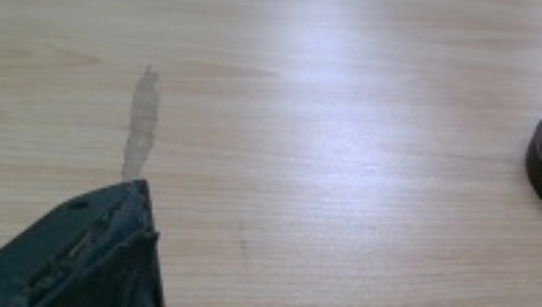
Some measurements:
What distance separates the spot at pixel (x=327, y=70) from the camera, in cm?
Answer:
28.4 cm from the camera.
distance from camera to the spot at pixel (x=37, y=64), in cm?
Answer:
About 25.6 cm from the camera.
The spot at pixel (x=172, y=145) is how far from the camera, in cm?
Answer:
It's 22.0 cm away.
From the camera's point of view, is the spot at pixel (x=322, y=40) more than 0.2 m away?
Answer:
yes
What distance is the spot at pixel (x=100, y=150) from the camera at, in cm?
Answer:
21.4 cm, roughly.
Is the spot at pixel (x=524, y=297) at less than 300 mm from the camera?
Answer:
yes
